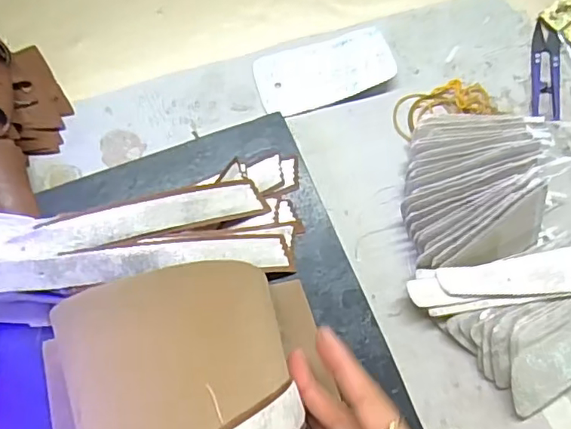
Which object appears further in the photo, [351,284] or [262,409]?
[351,284]

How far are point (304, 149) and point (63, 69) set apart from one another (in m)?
0.193

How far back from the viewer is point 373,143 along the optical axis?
1.345 feet

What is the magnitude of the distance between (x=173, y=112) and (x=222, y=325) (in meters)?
0.223

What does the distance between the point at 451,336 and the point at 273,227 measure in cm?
14.0

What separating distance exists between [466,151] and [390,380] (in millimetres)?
158

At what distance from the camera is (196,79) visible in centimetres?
42.1

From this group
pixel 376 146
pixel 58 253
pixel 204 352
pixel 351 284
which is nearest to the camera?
pixel 204 352

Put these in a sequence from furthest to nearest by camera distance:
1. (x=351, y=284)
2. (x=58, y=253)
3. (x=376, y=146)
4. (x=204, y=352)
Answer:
(x=376, y=146) > (x=351, y=284) > (x=58, y=253) > (x=204, y=352)

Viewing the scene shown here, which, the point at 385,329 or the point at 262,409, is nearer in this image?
the point at 262,409

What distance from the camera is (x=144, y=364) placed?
22.3 centimetres

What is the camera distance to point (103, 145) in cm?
40.7

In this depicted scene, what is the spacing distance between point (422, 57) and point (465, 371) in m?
0.236

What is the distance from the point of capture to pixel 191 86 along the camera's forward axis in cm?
42.0

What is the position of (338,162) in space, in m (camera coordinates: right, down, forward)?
(0.039, -0.038, 0.407)

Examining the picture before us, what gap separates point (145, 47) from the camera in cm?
43.3

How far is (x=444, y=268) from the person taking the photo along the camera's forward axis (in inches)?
14.32

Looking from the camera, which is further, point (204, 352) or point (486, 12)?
point (486, 12)

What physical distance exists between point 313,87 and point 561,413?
28.4 centimetres

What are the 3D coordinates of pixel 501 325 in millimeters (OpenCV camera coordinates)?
(139, 72, 351)

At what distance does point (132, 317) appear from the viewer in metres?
0.225

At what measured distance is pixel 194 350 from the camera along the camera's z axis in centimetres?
22.3

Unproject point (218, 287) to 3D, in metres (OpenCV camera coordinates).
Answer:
(-0.030, 0.032, 0.246)
